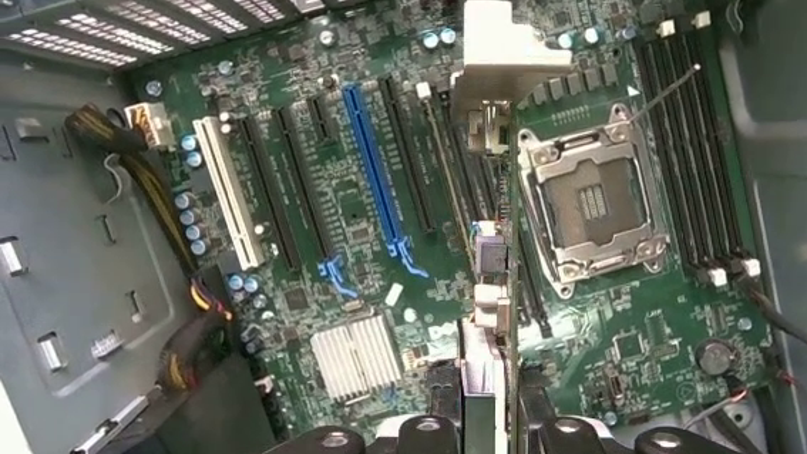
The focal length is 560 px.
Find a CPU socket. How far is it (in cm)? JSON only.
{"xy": [587, 181], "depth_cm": 32.3}
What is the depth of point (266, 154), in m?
0.316
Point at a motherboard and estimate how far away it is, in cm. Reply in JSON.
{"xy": [333, 192], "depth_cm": 32.1}
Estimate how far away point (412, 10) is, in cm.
31.0
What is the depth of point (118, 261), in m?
0.265
